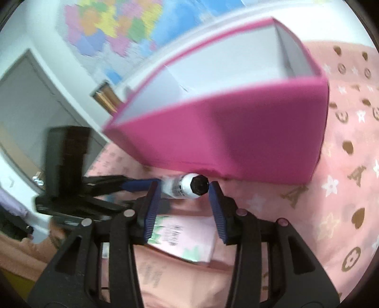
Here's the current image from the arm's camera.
**Question:** Please identify which of the black cap at pixel (200, 184) and the spot at pixel (96, 224) is nearest the camera. Tell me briefly.
**Answer:** The spot at pixel (96, 224), by the look of it.

**Question:** Tell me how far it is between the spot at pixel (84, 202) and the spot at pixel (289, 203). A rough figure will do. Tell me briefly.
**Answer:** 20 cm or so.

**Question:** Estimate the real-world distance between the spot at pixel (104, 77) and the black cap at pixel (200, 184). A rough figure will do. Tell me briefly.
**Answer:** Roughly 71 cm.

**Question:** Depth to the spot at pixel (289, 203), please. A rough figure will do. Tell me briefly.
**Answer:** About 10 cm.

**Question:** Estimate how far from the lens the spot at pixel (84, 202) is. A rough figure will do. Answer in a sentence.
**Answer:** I'd estimate 12 cm.

